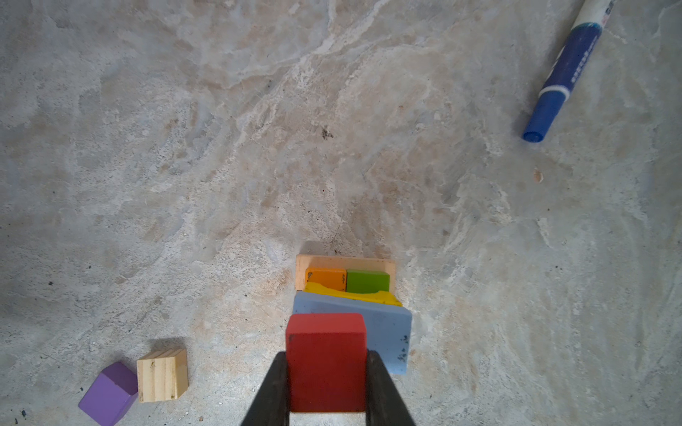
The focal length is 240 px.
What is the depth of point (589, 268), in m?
0.193
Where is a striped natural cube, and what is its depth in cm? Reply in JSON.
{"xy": [162, 366], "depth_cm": 17.9}
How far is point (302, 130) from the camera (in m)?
0.197
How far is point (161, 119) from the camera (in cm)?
19.8
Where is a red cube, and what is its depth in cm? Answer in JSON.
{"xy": [325, 338], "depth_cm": 8.7}
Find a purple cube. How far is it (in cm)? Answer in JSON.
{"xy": [110, 397], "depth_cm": 17.8}
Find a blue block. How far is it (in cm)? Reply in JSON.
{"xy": [387, 320], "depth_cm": 12.0}
